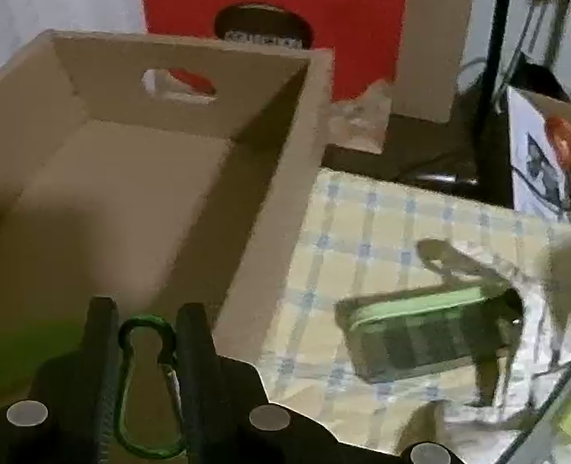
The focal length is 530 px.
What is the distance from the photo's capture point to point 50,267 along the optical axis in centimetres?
32.4

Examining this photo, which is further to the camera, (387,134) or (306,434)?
(387,134)

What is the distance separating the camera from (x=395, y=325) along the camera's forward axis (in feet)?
0.96

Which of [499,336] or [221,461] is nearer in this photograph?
[221,461]

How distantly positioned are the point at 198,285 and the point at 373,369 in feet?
0.39

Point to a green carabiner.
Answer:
[150, 393]

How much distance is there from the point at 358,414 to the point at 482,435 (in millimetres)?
71

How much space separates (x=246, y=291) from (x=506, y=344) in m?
0.18

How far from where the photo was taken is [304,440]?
0.08m

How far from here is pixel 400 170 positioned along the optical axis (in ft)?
2.19

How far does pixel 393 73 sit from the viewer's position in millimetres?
589

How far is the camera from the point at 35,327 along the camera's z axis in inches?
11.49

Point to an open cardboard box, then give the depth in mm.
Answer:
[269, 209], 243 mm

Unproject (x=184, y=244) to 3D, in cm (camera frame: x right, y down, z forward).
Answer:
(-6.7, 0.9, 34.2)

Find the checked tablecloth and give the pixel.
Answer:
[372,226]

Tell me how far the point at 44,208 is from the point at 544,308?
1.158 ft

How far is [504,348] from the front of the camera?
0.30 m

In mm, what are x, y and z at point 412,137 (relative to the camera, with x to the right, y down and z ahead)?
(181, -126, 709)

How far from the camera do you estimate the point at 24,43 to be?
0.36 metres

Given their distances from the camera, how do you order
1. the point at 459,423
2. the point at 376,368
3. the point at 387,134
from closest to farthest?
the point at 459,423
the point at 376,368
the point at 387,134
